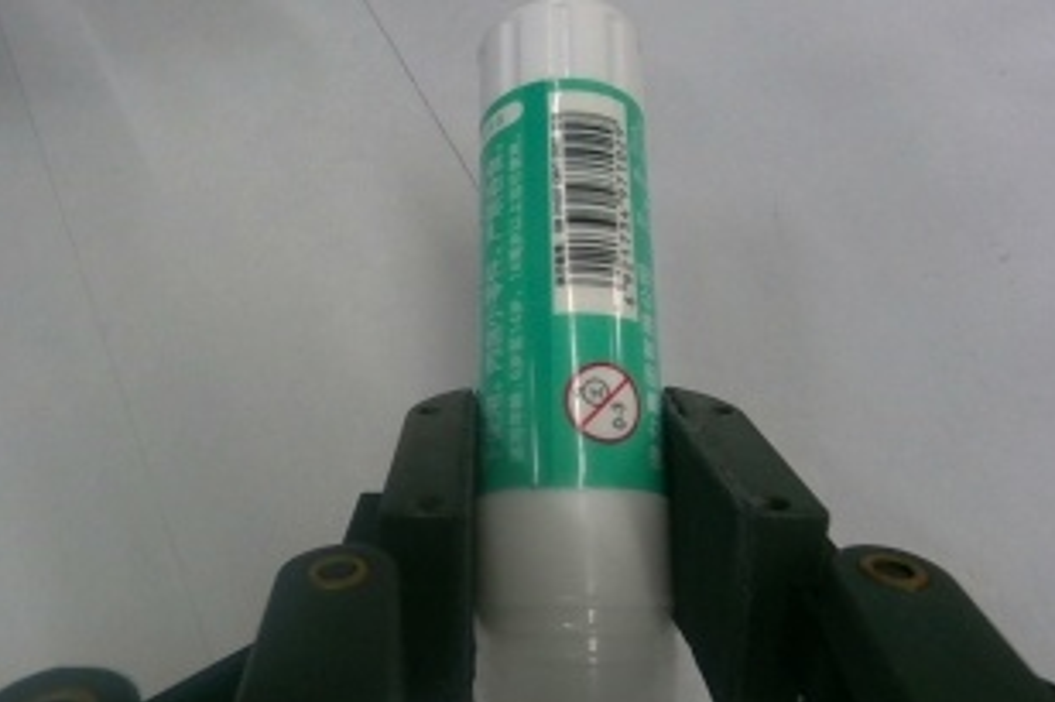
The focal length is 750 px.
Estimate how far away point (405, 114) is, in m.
0.18
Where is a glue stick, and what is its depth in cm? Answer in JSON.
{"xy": [570, 505], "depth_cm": 7.5}
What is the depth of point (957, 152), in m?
0.16
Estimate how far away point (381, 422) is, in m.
0.16
